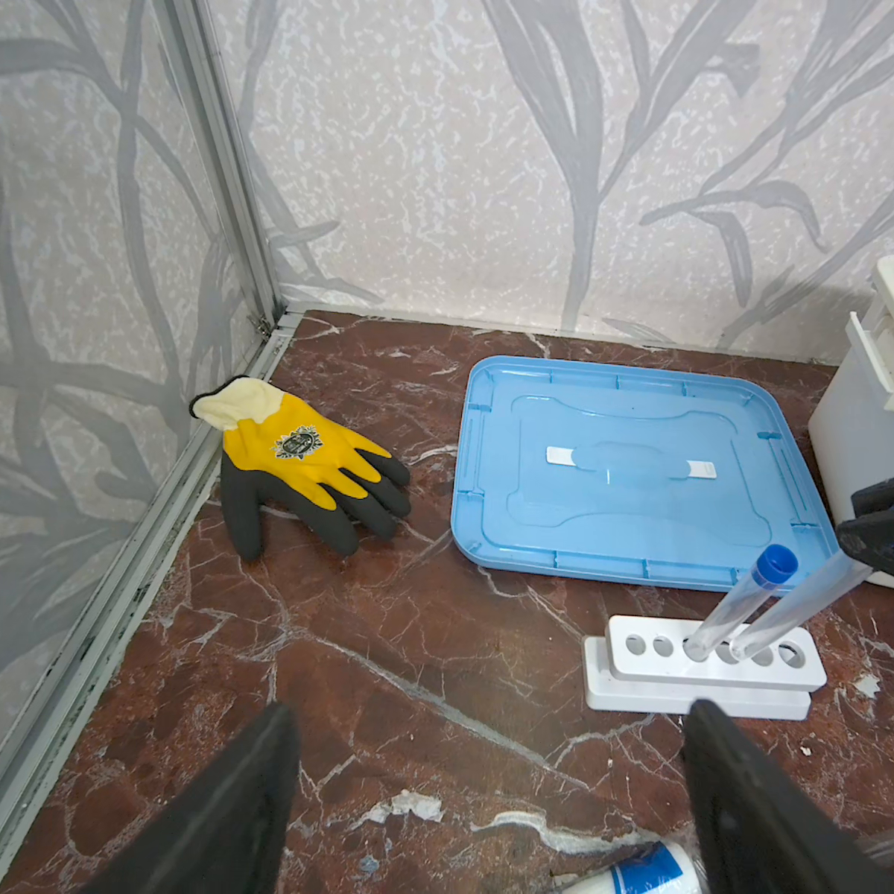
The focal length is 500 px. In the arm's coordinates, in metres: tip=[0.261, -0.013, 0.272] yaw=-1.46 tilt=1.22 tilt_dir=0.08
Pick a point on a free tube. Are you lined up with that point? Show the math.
Free tube: at (732, 609)
Spot straight below the gripper: (450, 879)
Error right in the image: about 0.151 m
Error up in the image: about 0.102 m
Image right, in the arm's axes = (cos(yaw), sin(yaw)) = (cos(-1.46), sin(-1.46)) = (0.111, -0.994)
Image up, in the arm's axes = (-sin(yaw), cos(yaw)) = (0.994, 0.111)
Move = error right * image right + error up * image up = 0.151 * (0.111, -0.994) + 0.102 * (0.994, 0.111) = (0.118, -0.139) m
New position = tip + move = (0.261, -0.013) + (0.118, -0.139) = (0.379, -0.152) m
Distance to move = sqrt(0.118^2 + (-0.139)^2) = 0.182 m
Lined up (within 0.02 m)? 0.182 >= 0.02, so no
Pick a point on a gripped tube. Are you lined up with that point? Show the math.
Gripped tube: at (799, 604)
Spot straight below the gripper: (450, 879)
Error right in the image: about 0.180 m
Error up in the image: about 0.098 m
Image right, in the arm's axes = (cos(yaw), sin(yaw)) = (cos(-1.46), sin(-1.46)) = (0.111, -0.994)
Image up, in the arm's axes = (-sin(yaw), cos(yaw)) = (0.994, 0.111)
Move = error right * image right + error up * image up = 0.180 * (0.111, -0.994) + 0.098 * (0.994, 0.111) = (0.117, -0.168) m
New position = tip + move = (0.261, -0.013) + (0.117, -0.168) = (0.378, -0.181) m
Distance to move = sqrt(0.117^2 + (-0.168)^2) = 0.205 m
Lined up (within 0.02 m)? 0.205 >= 0.02, so no
